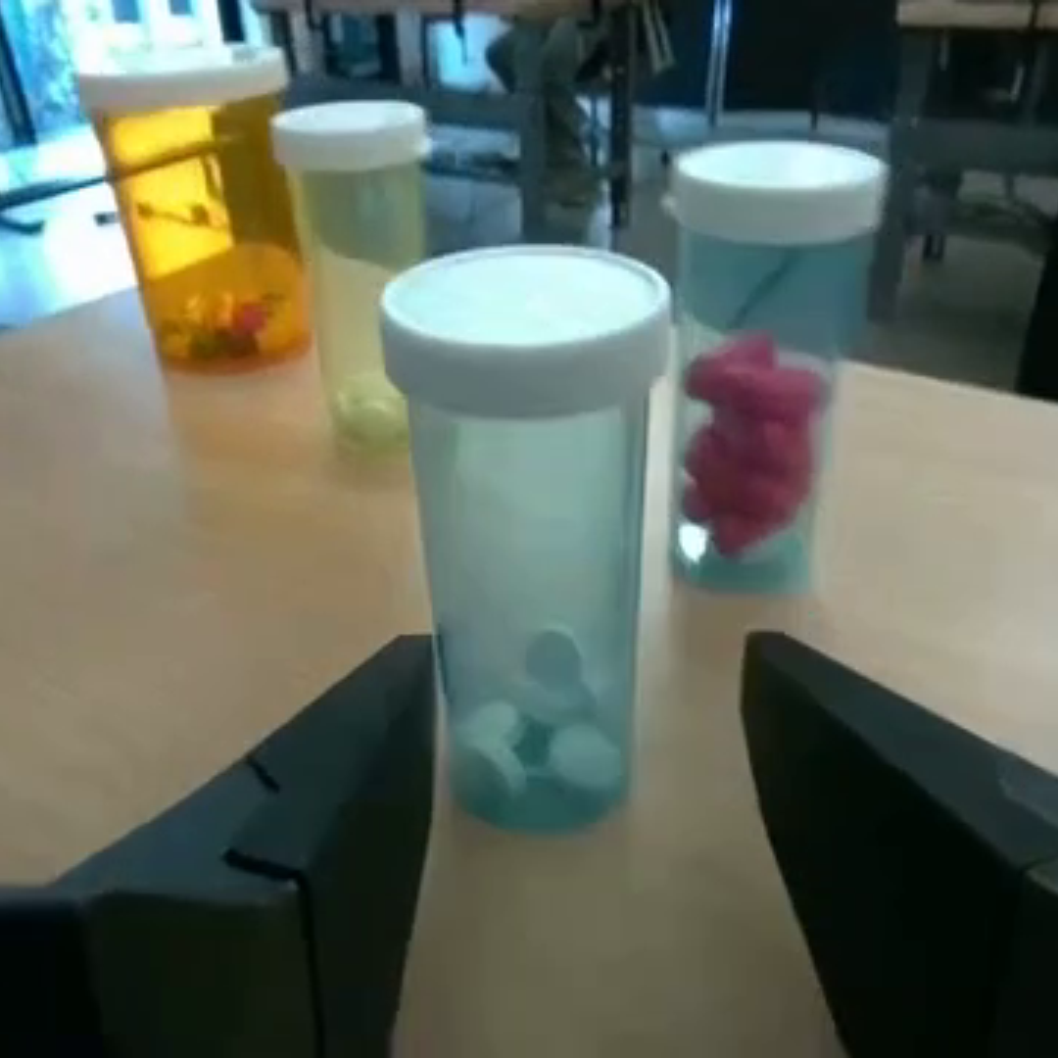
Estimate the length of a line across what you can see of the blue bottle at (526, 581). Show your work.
Physical span ≈ 6.5 cm
Edge pixels: (526, 248), (526, 830)
Span in the image = 830 − 248 = 582 px
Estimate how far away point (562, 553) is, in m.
0.092
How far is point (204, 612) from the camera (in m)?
0.150
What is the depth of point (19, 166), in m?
3.865
